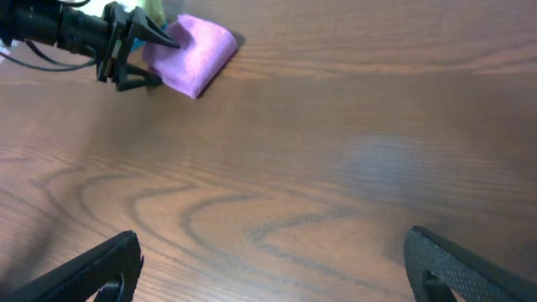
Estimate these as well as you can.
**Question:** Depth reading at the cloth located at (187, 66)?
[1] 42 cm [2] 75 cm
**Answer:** [1]

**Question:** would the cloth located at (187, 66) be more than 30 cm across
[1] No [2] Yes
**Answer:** [1]

